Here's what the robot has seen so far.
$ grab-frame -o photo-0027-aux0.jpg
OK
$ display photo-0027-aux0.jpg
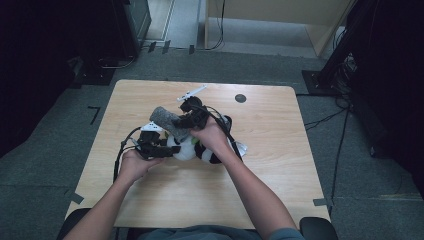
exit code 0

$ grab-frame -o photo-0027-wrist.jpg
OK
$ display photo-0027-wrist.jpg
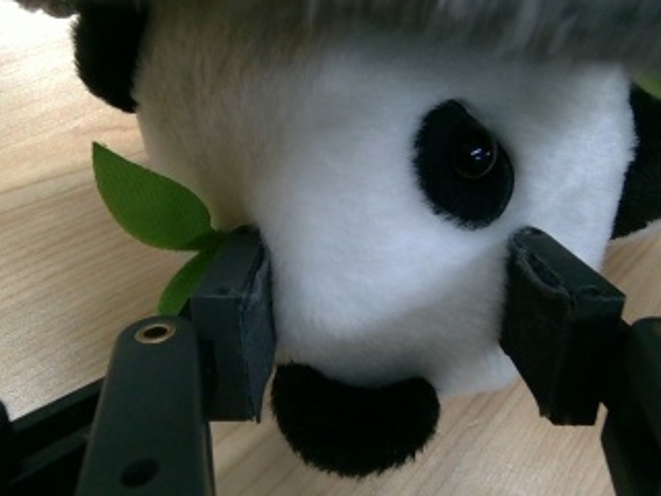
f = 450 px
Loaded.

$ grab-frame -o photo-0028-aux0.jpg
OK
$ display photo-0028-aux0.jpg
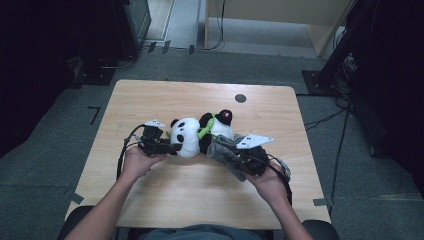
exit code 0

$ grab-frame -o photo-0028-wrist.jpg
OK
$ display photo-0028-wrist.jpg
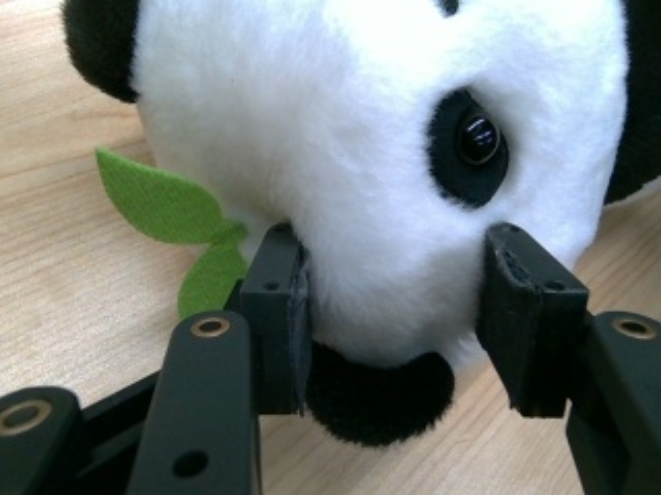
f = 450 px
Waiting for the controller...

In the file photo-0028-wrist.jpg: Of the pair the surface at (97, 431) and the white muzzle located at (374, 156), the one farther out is the white muzzle located at (374, 156).
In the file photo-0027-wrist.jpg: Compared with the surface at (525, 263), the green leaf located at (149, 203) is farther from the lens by 3 cm.
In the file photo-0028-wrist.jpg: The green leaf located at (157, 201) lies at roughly 11 cm from the camera.
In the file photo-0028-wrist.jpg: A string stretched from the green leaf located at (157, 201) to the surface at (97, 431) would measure 6 cm.
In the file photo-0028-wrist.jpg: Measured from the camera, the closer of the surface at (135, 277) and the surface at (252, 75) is the surface at (252, 75).
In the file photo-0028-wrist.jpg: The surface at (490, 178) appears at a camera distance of 9 cm.
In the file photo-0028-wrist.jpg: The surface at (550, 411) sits 8 cm from the camera.
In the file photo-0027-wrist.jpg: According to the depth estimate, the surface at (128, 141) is 17 cm from the camera.
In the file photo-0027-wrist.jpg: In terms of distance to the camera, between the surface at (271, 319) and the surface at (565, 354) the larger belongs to the surface at (271, 319).
